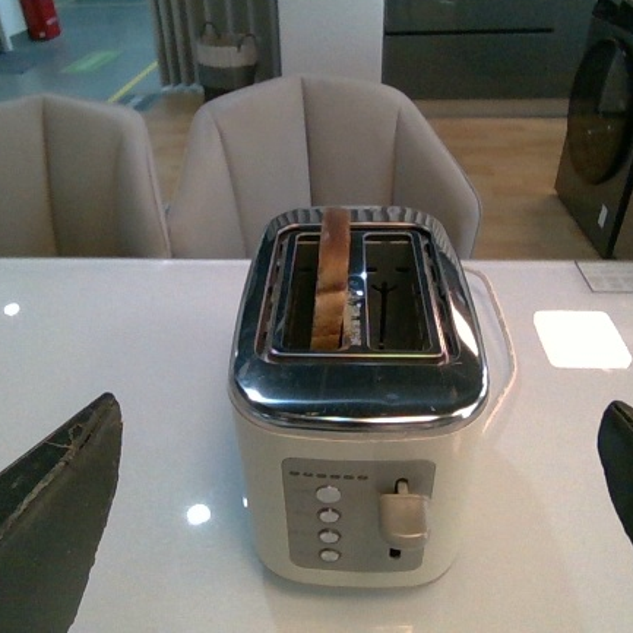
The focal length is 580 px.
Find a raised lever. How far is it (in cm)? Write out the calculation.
Location: (402, 512)
Opposite edges: (380, 514), (426, 514)
Apparent size = 426 - 380 = 46 px
Actual size ≈ 2.5 cm
Distance = focal length × actual size / apparent size = 580 × 2.5 / 46 = 31.5 cm
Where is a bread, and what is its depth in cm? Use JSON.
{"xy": [334, 281], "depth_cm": 36.5}
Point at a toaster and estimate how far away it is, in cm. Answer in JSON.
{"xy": [355, 430], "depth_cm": 30.4}
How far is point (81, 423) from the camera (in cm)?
8.8
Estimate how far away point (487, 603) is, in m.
0.40
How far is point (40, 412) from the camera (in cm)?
57.0
